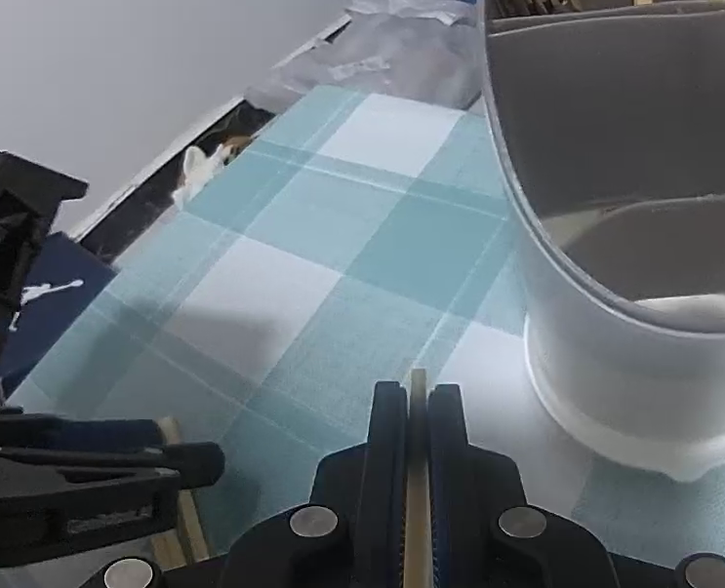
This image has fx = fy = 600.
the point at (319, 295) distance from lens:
11.6 in
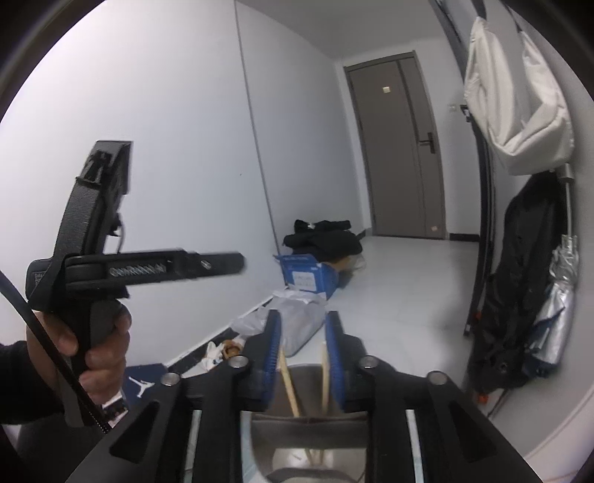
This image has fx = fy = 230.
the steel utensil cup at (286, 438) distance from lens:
6.5 in
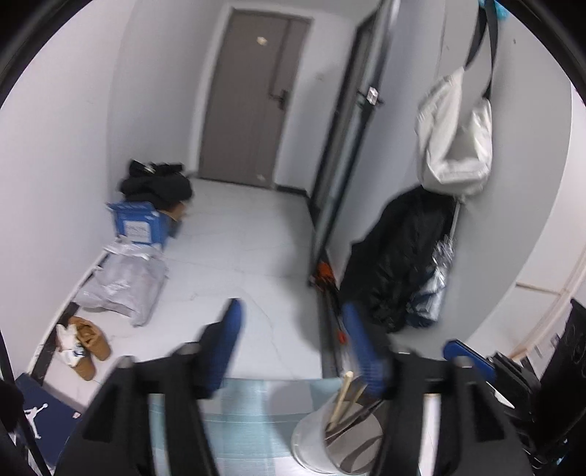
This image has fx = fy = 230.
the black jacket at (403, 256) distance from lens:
18.0 in
